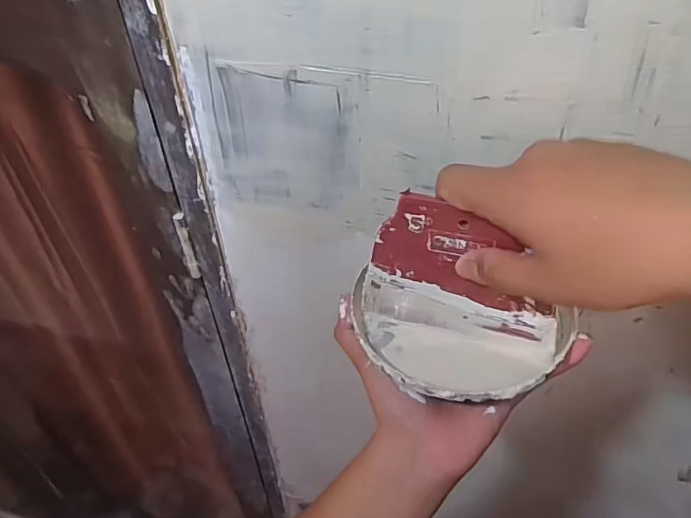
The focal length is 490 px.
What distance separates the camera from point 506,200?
0.767ft

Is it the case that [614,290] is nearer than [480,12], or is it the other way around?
[614,290]

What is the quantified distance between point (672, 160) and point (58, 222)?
988mm

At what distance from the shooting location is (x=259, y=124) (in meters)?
0.423

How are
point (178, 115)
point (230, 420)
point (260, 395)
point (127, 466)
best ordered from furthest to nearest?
point (127, 466) > point (230, 420) > point (260, 395) > point (178, 115)

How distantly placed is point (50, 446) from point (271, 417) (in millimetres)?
1242

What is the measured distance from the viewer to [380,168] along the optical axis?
414 millimetres

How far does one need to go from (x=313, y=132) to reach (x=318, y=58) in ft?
0.196

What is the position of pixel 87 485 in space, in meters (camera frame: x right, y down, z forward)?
(-0.876, 0.771, 1.659)

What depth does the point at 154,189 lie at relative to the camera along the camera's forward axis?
0.514 metres

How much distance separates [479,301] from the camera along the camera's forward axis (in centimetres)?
29.8

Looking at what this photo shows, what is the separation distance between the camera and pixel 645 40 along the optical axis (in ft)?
1.013

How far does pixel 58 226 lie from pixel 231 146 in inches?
26.25

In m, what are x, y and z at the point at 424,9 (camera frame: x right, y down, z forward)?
(0.054, -0.167, 0.335)

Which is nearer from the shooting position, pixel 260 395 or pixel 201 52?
pixel 201 52

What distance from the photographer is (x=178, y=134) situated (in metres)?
0.452

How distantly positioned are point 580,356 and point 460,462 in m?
0.100

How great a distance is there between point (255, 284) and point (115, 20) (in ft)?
0.929

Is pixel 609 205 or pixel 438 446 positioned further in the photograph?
pixel 438 446

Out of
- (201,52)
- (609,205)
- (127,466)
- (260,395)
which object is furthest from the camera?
(127,466)

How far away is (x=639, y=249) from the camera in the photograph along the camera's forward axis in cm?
19.5

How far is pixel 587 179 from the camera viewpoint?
20.9 cm

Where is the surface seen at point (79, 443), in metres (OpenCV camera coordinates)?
(-0.874, 0.607, 1.612)
